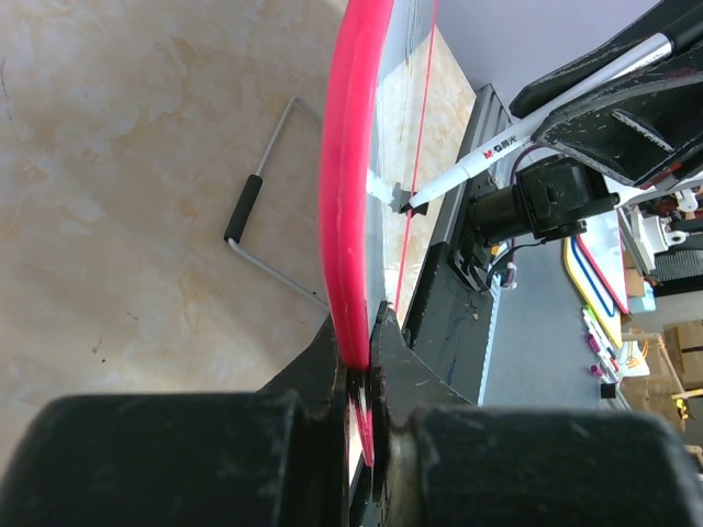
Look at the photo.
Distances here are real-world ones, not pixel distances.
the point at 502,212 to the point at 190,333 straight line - 381 mm.
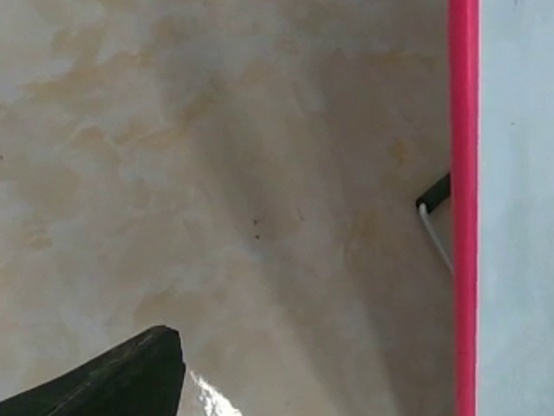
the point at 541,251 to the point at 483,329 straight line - 37 mm.
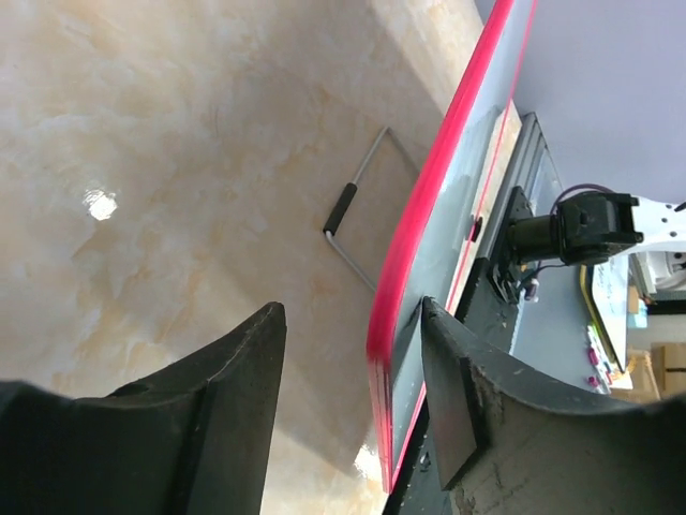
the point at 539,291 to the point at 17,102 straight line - 685 mm.
